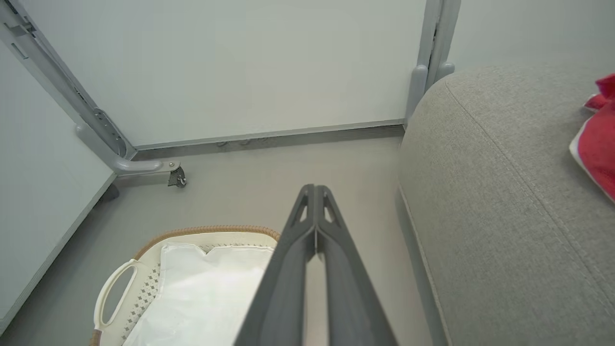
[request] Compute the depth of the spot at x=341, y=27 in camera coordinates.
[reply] roughly 55.2 centimeters
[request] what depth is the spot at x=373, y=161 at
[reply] roughly 71.3 centimeters
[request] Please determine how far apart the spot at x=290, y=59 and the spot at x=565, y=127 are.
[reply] roughly 54.6 centimeters
